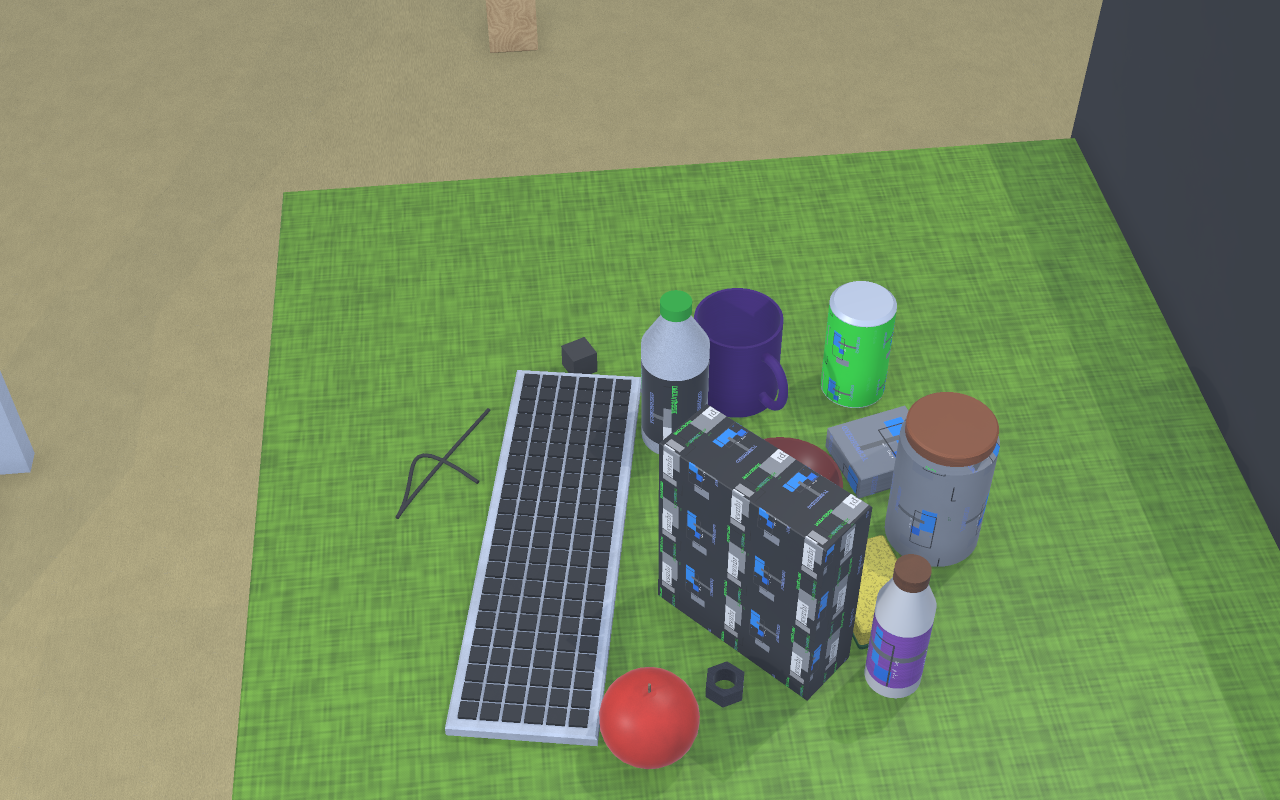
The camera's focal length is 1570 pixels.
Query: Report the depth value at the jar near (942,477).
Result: 4.5ft
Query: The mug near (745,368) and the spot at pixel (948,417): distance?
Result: 0.8ft
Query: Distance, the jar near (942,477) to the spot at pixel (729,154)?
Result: 6.6ft
